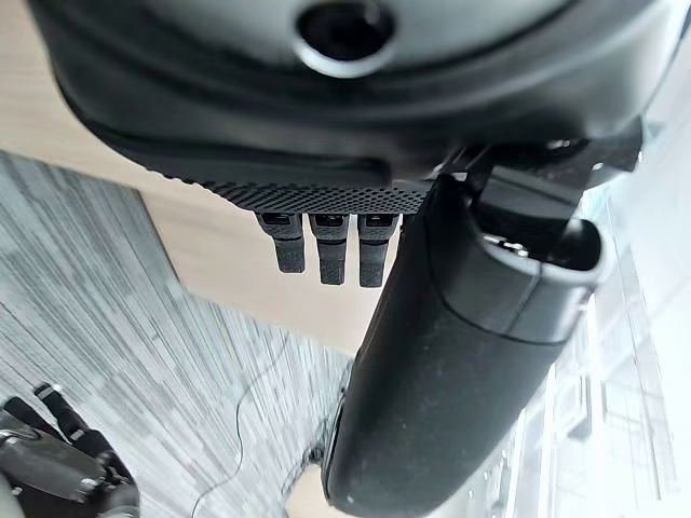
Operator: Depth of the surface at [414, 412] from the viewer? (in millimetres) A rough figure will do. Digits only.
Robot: 73
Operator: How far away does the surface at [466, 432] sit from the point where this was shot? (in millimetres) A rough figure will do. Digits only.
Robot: 72
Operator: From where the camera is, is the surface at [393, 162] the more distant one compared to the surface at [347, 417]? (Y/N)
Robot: N
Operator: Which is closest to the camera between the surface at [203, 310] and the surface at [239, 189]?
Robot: surface at [239, 189]
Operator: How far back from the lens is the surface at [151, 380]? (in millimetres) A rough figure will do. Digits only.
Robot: 880
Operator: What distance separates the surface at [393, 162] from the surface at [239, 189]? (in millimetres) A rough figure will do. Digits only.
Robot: 43
